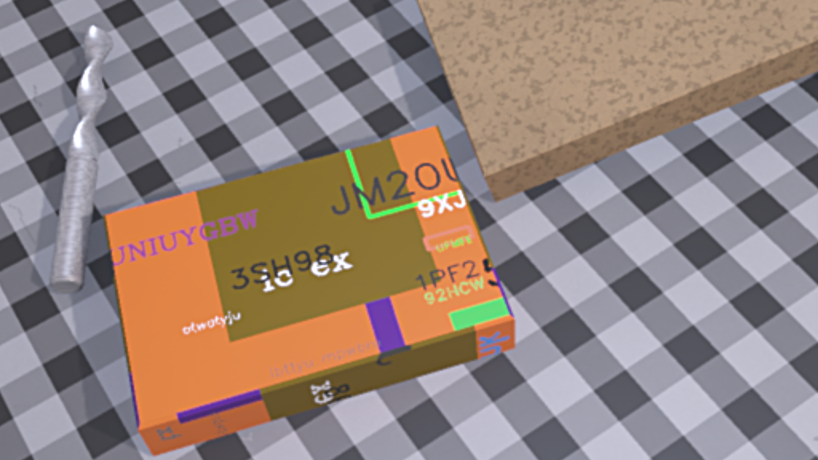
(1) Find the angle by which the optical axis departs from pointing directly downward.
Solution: 35 degrees
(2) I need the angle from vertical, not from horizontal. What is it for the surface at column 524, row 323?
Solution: 90 degrees
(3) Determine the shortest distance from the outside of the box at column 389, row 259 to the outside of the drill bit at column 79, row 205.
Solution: 0.6 centimeters
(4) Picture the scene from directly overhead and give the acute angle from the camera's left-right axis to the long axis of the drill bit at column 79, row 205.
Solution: 87 degrees
